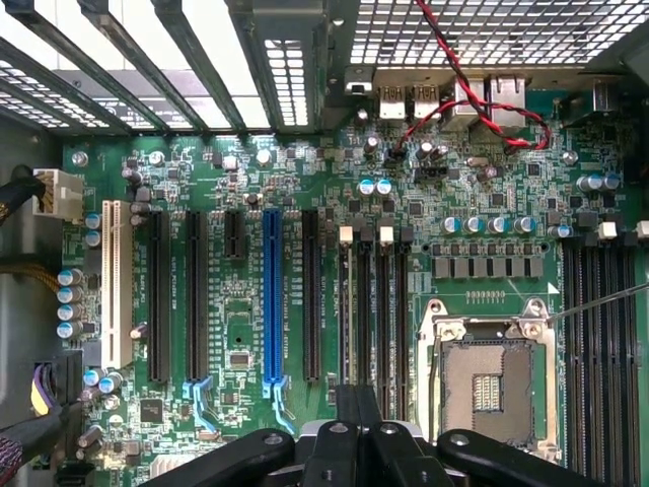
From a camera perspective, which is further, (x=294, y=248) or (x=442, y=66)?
(x=294, y=248)

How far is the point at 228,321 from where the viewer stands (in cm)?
21.6

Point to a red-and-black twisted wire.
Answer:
[463,82]

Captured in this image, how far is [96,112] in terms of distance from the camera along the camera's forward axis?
0.615ft

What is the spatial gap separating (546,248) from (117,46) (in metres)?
0.22

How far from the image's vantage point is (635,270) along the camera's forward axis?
217 mm

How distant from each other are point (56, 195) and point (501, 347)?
0.24 metres

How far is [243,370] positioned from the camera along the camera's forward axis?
0.21 metres

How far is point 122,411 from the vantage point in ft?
0.70

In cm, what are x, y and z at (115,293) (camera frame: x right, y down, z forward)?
(-10.5, 2.3, 20.0)

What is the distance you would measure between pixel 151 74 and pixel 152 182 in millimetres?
79

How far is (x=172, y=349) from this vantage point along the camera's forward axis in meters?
0.21

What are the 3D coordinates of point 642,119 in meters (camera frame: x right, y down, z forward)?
(0.179, -0.072, 0.221)

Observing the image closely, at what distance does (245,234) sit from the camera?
0.22 meters

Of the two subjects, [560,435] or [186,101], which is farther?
[560,435]

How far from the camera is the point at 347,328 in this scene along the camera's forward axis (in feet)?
0.71

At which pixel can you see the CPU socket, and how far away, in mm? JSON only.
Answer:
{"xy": [487, 380], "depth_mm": 216}

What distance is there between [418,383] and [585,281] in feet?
0.35
